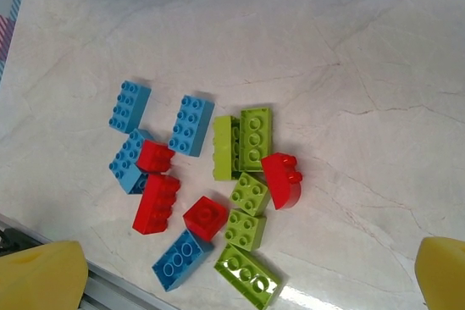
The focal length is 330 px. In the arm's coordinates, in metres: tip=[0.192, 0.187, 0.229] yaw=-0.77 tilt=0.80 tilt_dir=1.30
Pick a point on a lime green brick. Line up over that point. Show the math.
Lime green brick: pixel (241, 269)
Going straight down, the gripper lands at: (365, 221)
Gap right in the picture: about -0.115 m
Gap up in the picture: about -0.045 m
Picture right, in the arm's axes = (cos(yaw), sin(yaw)) = (cos(-0.77), sin(-0.77)) = (0.718, -0.696)
Picture up, in the arm's axes = (-sin(yaw), cos(yaw)) = (0.696, 0.718)
Move = gap right * picture right + gap up * picture up = -0.115 * (0.718, -0.696) + (-0.045) * (0.696, 0.718) = (-0.114, 0.048) m
New position = tip + move = (0.192, 0.187) + (-0.114, 0.048) = (0.078, 0.235) m
Distance to move = sqrt((-0.114)^2 + 0.048^2) = 0.124 m
Lined up before the move (within 0.02 m)? 0.124 >= 0.02, so no
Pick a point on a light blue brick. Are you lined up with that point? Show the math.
Light blue brick: pixel (132, 99)
Going straight down, the gripper lands at: (365, 221)
Gap right in the picture: about -0.261 m
Gap up in the picture: about 0.145 m
Picture right, in the arm's axes = (cos(yaw), sin(yaw)) = (cos(-0.77), sin(-0.77)) = (0.718, -0.696)
Picture up, in the arm's axes = (-sin(yaw), cos(yaw)) = (0.696, 0.718)
Move = gap right * picture right + gap up * picture up = -0.261 * (0.718, -0.696) + 0.145 * (0.696, 0.718) = (-0.086, 0.286) m
New position = tip + move = (0.192, 0.187) + (-0.086, 0.286) = (0.106, 0.473) m
Distance to move = sqrt((-0.086)^2 + 0.286^2) = 0.299 m
Lined up (within 0.02 m)? 0.299 >= 0.02, so no
